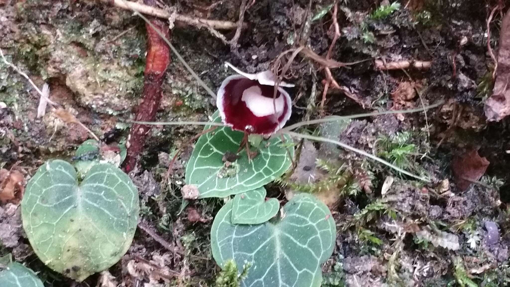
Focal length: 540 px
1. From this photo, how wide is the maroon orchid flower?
20 millimeters
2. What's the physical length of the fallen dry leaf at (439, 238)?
12 millimeters
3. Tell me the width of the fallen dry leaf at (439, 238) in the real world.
4 millimeters
